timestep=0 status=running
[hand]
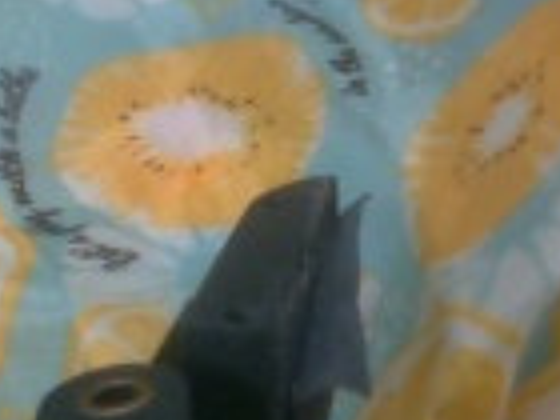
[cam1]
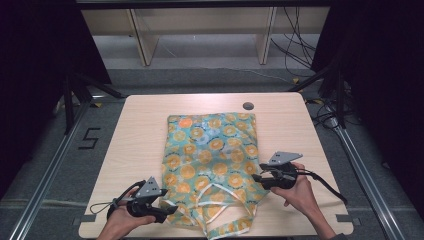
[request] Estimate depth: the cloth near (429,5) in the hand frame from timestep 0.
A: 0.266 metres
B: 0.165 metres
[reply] B
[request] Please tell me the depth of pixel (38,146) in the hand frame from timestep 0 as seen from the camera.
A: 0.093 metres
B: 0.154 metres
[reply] B
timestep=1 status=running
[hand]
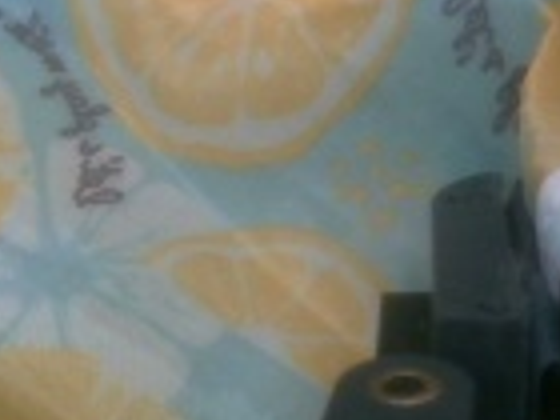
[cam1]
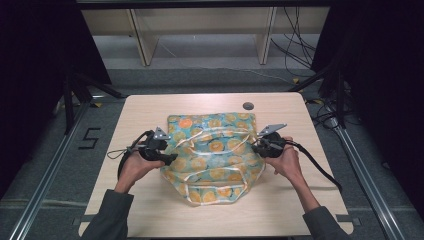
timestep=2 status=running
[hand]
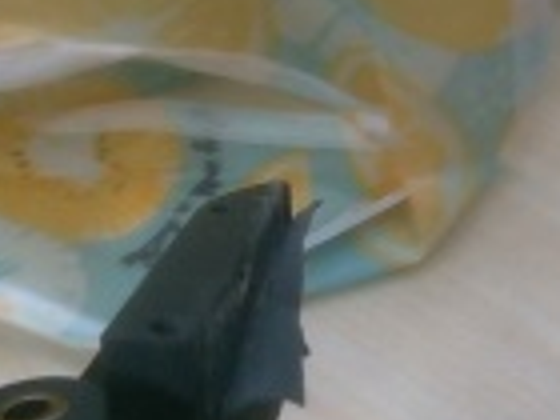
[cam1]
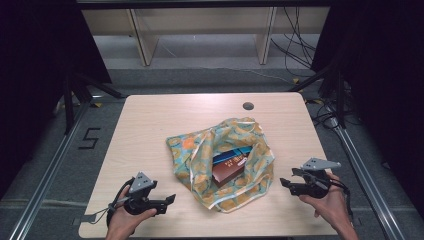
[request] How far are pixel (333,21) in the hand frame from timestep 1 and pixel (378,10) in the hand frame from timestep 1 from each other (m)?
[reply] 0.007 metres
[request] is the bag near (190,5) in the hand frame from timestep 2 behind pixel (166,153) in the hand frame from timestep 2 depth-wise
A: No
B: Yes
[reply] A
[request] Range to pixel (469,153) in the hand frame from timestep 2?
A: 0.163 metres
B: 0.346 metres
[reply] A
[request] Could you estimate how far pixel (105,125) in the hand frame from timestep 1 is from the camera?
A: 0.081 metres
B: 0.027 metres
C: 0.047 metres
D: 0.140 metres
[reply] D
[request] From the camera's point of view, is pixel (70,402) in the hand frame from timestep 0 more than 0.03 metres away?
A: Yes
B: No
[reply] A
